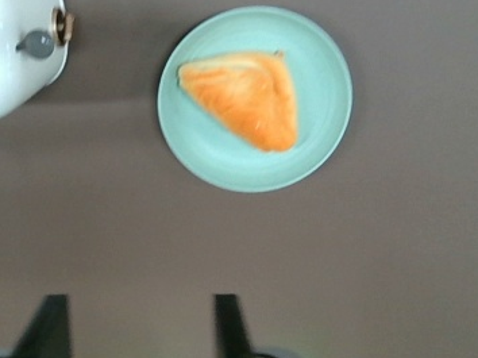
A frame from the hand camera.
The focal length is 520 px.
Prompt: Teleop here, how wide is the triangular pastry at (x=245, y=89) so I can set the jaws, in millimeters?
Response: Roughly 103 millimeters.

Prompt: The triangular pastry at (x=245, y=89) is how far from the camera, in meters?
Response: Roughly 0.515 meters.

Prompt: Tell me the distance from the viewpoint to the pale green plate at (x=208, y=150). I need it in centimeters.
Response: Roughly 58.4 centimeters.

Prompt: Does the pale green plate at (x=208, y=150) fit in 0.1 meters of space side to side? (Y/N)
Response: N.

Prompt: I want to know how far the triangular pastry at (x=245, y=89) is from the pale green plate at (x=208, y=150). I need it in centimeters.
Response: Roughly 9.9 centimeters.

